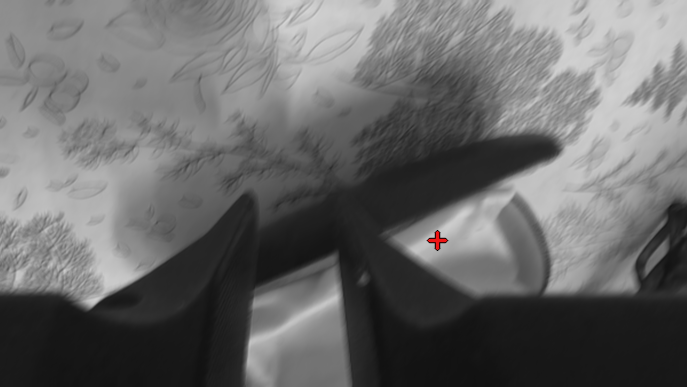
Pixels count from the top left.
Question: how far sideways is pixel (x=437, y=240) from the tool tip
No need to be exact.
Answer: 5 centimeters right.

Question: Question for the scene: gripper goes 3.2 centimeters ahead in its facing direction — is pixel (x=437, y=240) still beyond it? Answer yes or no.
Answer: No.

